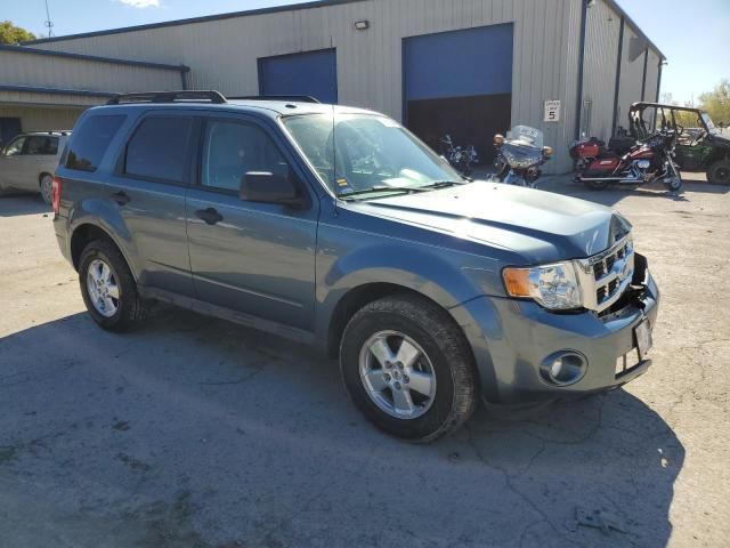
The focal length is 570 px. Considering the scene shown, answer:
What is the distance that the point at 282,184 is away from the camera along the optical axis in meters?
3.24

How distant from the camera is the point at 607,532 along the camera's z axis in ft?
8.02

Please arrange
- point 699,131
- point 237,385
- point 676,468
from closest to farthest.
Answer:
point 676,468 < point 237,385 < point 699,131

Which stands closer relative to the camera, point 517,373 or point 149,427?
point 517,373

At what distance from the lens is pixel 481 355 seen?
279 cm

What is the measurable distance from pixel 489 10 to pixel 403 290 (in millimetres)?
15723

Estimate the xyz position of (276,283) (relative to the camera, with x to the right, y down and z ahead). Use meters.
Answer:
(-0.55, 0.06, 3.54)

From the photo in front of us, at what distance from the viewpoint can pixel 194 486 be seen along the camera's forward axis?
279 centimetres

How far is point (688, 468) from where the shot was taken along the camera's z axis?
2877 mm

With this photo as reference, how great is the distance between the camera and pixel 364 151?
385 cm

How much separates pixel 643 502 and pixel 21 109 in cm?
2205

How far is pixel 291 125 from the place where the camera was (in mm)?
3656

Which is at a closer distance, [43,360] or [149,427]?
[149,427]

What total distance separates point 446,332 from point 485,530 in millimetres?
919

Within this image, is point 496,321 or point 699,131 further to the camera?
point 699,131

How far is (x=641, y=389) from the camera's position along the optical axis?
3705 millimetres

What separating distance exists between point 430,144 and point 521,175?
15.2 meters

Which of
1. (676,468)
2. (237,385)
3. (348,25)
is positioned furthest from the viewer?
(348,25)

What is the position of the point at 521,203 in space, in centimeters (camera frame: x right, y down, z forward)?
(96, -43, 348)

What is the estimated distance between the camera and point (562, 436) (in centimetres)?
320

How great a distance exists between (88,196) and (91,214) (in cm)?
16

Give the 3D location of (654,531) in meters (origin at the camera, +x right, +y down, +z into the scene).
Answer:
(1.25, 1.11, 2.45)

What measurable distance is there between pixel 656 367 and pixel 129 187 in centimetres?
412
